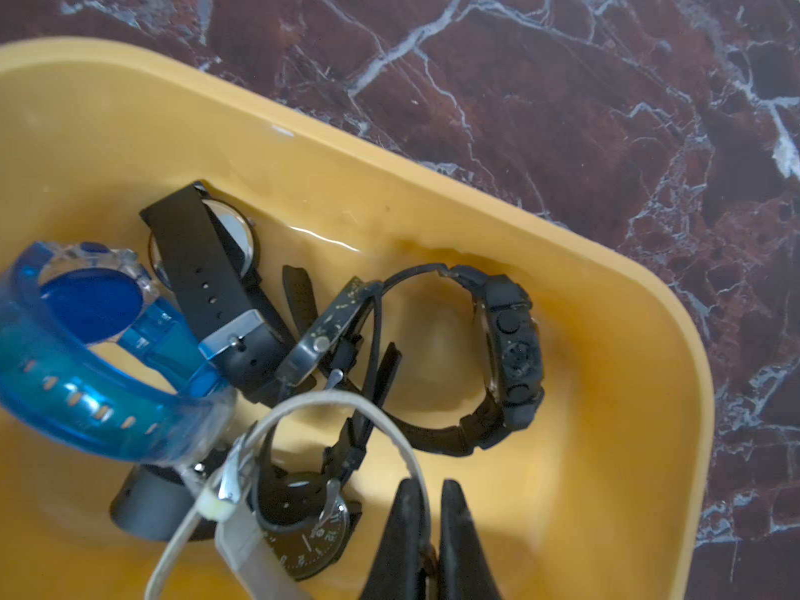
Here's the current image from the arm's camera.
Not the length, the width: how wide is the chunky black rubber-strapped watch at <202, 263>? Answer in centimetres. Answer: Close to 3.3 centimetres.
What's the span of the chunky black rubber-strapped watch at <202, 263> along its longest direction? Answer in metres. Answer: Somewhere around 0.084 metres.
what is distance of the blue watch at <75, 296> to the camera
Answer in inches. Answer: The camera is 4.5 inches from the blue watch at <75, 296>.
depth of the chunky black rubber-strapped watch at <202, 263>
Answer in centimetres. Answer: About 12.1 centimetres from the camera.
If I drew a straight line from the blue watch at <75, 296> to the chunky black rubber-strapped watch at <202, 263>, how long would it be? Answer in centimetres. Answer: It's about 4.0 centimetres.
